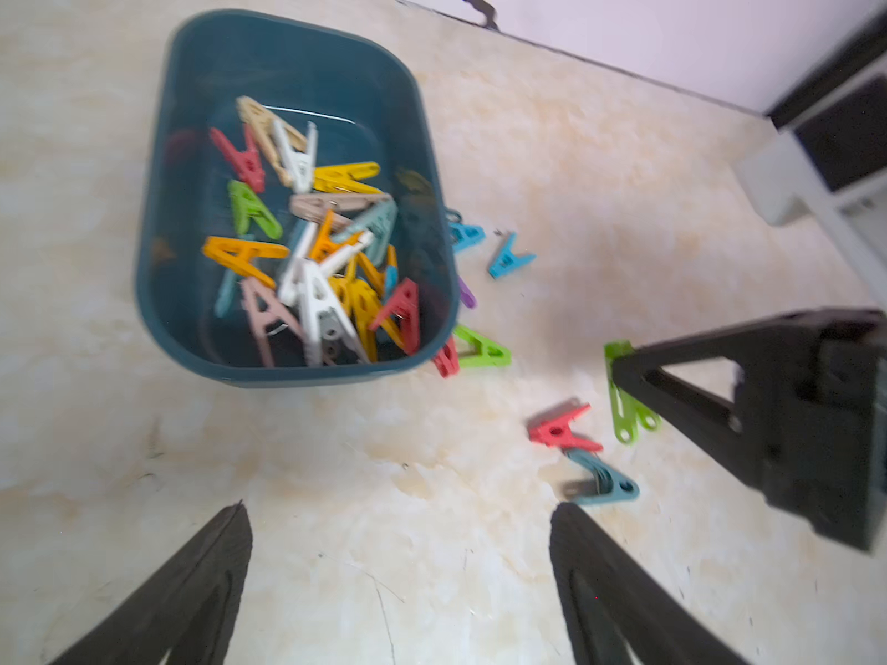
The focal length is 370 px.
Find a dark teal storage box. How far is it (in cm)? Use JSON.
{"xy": [329, 79], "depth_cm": 29.9}
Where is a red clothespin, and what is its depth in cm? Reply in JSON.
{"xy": [244, 160], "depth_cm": 26.7}
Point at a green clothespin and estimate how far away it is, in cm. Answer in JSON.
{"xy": [248, 209], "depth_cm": 25.4}
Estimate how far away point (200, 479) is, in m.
0.201
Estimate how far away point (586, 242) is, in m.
0.365
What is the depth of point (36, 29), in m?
0.277
